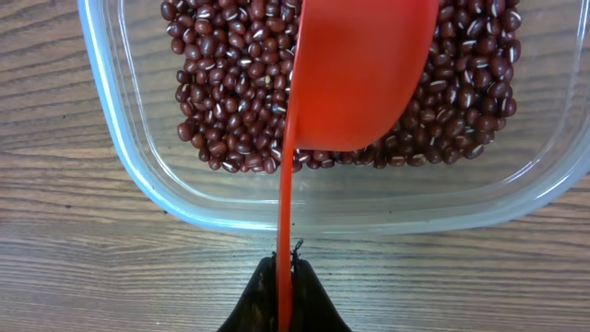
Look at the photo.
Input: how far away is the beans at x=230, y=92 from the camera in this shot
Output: 13.3 centimetres
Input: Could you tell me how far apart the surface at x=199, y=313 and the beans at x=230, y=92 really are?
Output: 17.3 centimetres
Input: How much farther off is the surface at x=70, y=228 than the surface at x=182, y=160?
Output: 3.0 centimetres
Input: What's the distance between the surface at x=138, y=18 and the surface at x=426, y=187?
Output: 18.9 centimetres
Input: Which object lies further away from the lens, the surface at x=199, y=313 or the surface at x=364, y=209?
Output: The surface at x=199, y=313
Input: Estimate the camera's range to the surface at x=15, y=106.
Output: 19.7 centimetres
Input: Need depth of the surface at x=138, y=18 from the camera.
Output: 16.8 centimetres
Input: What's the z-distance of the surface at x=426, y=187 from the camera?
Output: 16.9 centimetres
